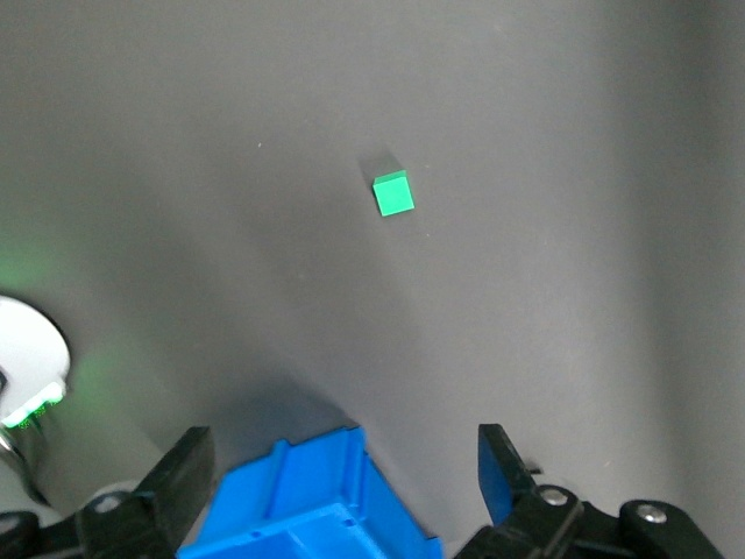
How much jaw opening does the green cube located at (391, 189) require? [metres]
It measures about 0.035 m.
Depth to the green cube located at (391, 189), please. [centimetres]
Approximately 47.3 cm.
